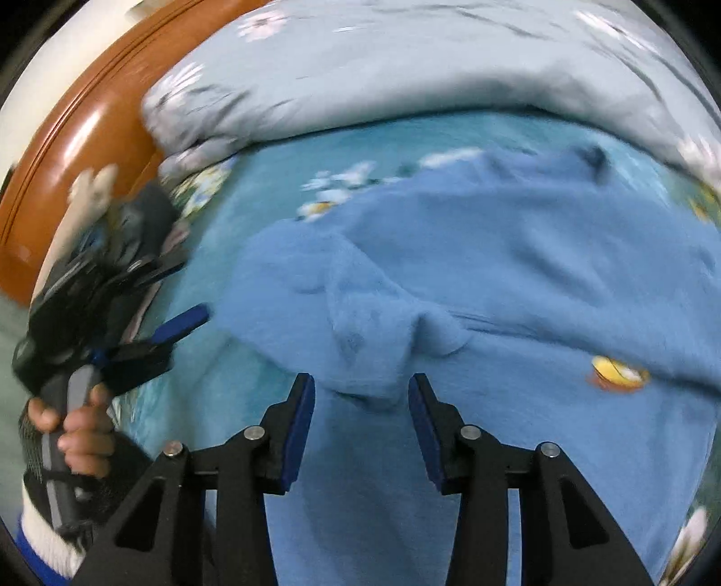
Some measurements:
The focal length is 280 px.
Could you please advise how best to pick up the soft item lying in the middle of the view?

Gently pinch a raised fold

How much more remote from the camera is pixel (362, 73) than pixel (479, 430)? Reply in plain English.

Along the optical axis, pixel (362, 73) is offset behind pixel (479, 430) by 193 mm.

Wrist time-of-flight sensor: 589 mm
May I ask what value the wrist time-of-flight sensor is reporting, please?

589 mm

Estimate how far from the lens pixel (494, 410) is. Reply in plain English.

In camera coordinates, pixel (494, 410) has a depth of 133 mm.

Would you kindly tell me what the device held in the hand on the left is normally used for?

It is normally used for gripping and picking up objects.

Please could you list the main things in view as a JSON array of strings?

["blue garment", "teal floral bedding", "grey-blue floral fabric", "curved brown wooden panel", "black gripper jaws", "hand holding a black gripper"]

